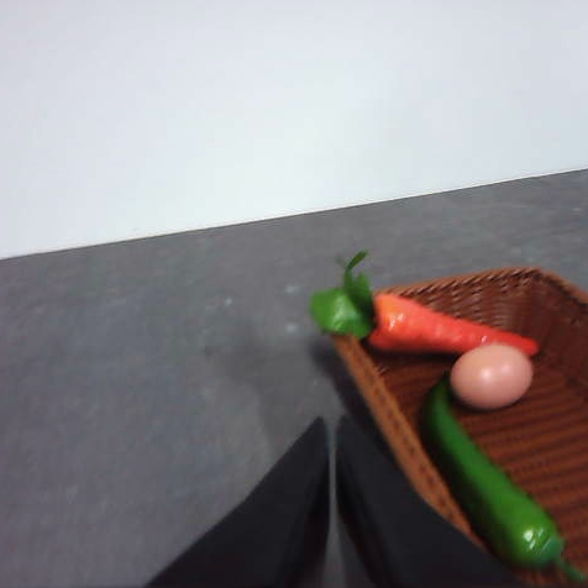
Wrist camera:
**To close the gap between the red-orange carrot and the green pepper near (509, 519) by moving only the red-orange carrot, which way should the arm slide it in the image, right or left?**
right

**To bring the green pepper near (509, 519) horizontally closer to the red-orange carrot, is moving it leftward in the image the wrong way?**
no

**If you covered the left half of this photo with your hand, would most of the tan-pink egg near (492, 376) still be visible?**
yes

